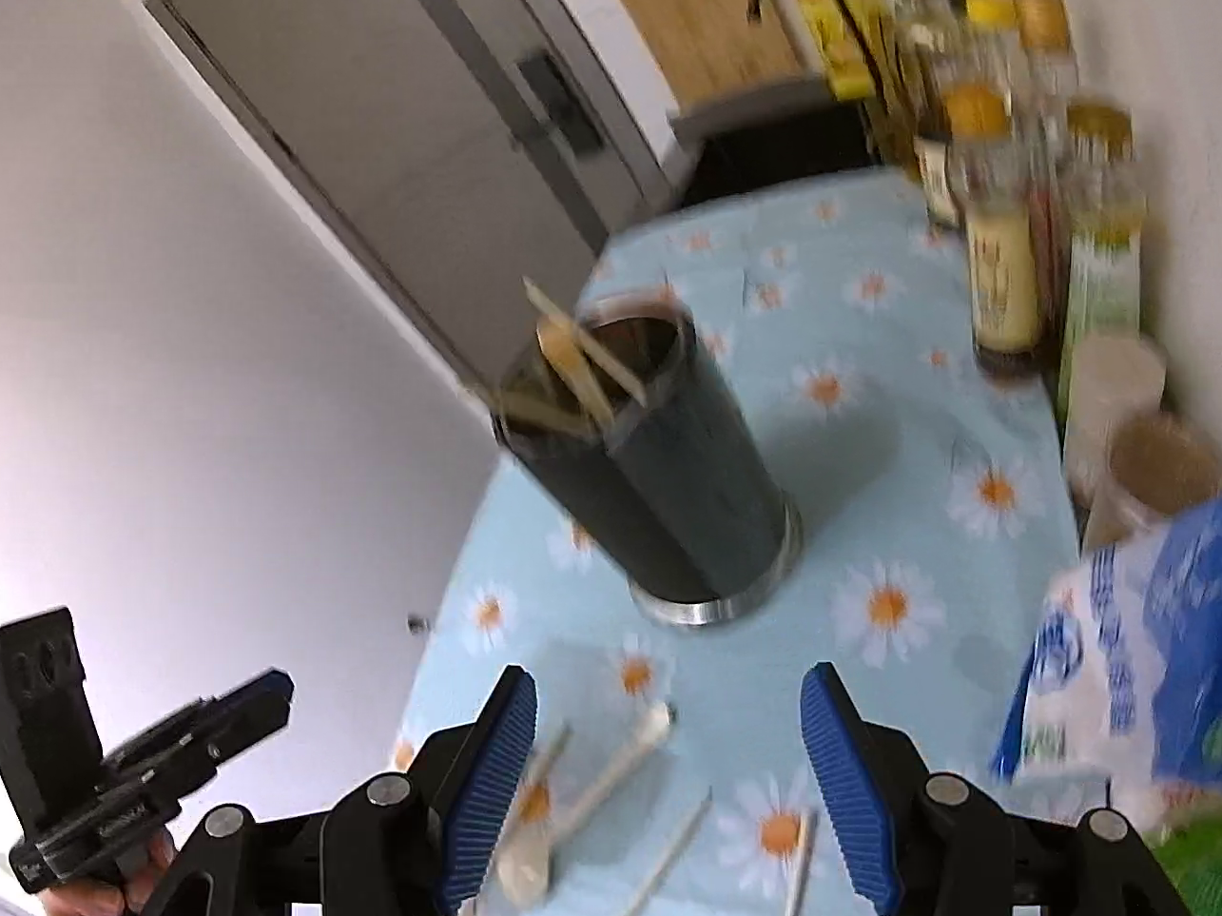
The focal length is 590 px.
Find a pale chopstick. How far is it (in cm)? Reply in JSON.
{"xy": [688, 828], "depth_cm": 28.0}
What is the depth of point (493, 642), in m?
0.419
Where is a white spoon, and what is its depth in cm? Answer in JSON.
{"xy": [525, 862], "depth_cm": 30.3}
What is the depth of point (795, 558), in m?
0.344
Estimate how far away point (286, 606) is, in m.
1.273
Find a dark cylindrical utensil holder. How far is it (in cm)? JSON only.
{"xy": [672, 489], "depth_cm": 26.2}
